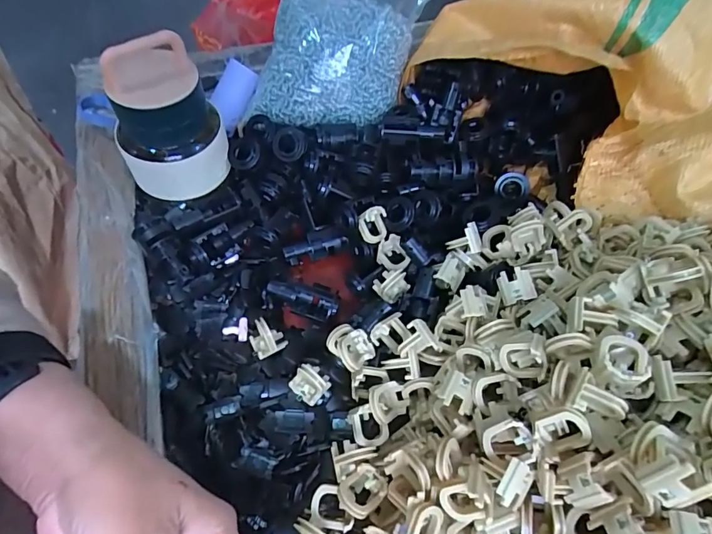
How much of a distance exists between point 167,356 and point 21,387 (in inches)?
3.89

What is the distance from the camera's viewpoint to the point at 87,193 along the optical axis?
0.357 meters

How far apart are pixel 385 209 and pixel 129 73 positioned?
0.196 metres

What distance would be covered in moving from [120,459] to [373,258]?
0.207 m

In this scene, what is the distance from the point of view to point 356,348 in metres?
0.284

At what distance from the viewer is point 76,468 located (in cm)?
18.5

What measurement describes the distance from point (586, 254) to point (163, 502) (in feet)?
0.892

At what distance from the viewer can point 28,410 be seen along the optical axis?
7.78 inches

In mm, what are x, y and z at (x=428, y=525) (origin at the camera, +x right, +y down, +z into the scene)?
(38, 134, 226)

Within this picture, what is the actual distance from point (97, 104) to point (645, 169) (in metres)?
0.470

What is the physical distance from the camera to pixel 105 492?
179 mm

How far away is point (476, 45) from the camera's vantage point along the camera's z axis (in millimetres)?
333

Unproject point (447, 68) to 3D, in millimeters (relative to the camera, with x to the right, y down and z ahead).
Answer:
(78, -169, 371)

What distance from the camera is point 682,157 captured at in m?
0.317

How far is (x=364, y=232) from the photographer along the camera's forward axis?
324mm

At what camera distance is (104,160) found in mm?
368

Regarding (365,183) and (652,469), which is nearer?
(652,469)

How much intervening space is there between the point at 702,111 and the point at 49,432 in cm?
48.3

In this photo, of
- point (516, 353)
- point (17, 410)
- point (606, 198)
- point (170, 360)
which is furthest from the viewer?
point (606, 198)

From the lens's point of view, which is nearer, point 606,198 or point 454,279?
point 454,279

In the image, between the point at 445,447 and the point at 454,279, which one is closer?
the point at 445,447

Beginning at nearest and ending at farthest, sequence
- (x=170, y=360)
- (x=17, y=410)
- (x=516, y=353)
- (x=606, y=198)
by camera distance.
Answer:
(x=17, y=410)
(x=516, y=353)
(x=170, y=360)
(x=606, y=198)

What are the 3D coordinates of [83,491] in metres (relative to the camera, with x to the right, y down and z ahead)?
(-0.112, 0.092, 0.179)
